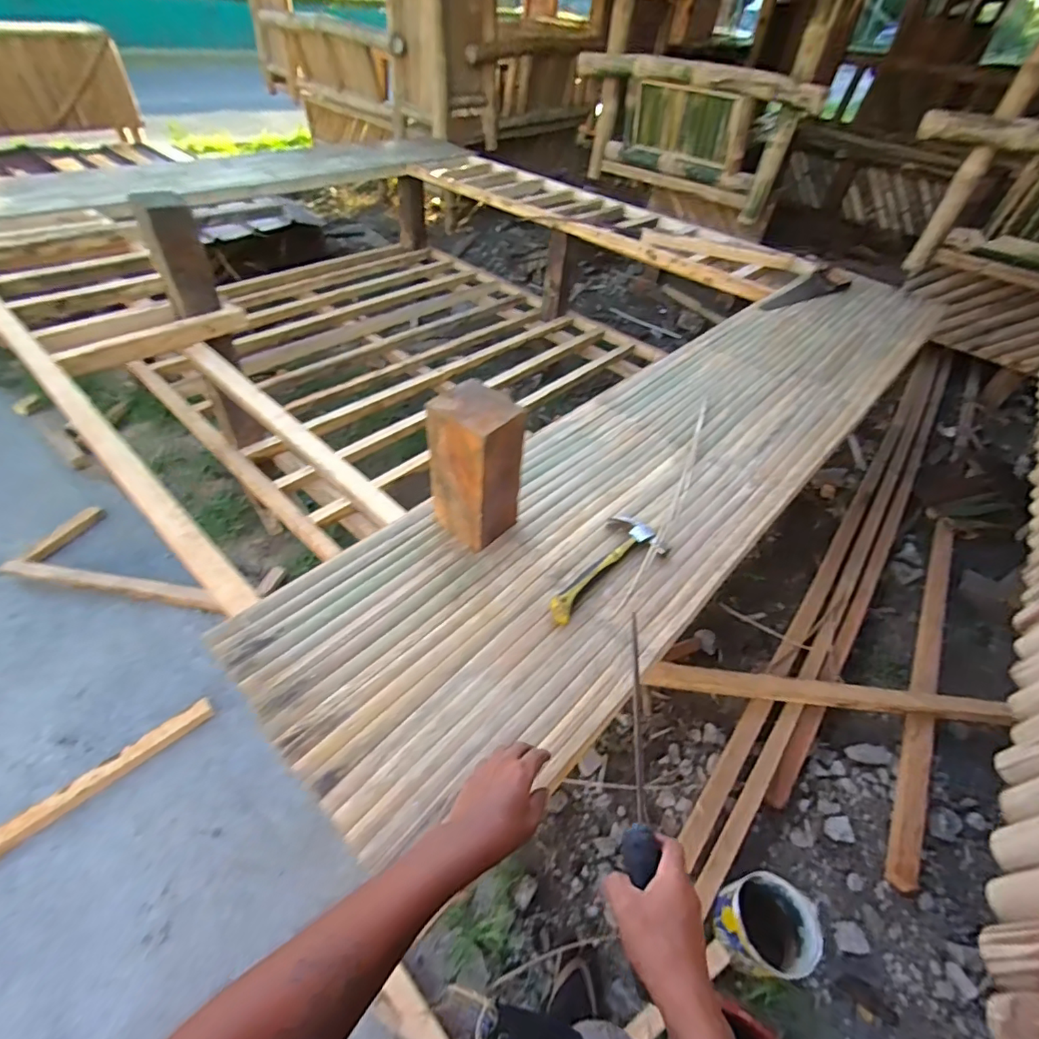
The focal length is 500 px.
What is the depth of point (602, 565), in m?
0.830
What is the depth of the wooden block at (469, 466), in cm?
81.8
